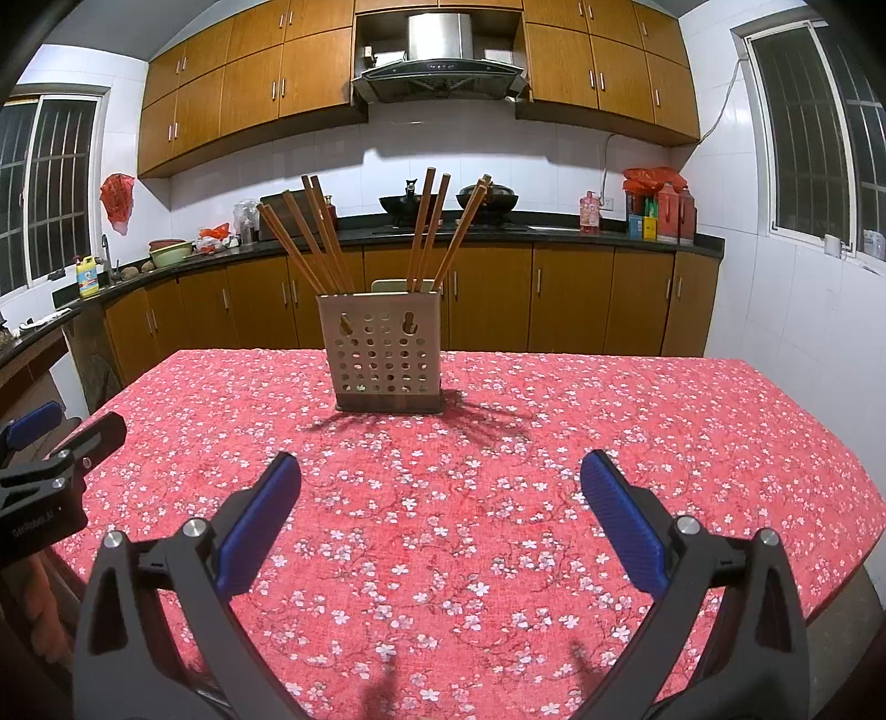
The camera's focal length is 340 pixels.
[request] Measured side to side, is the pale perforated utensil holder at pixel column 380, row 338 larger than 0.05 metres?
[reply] yes
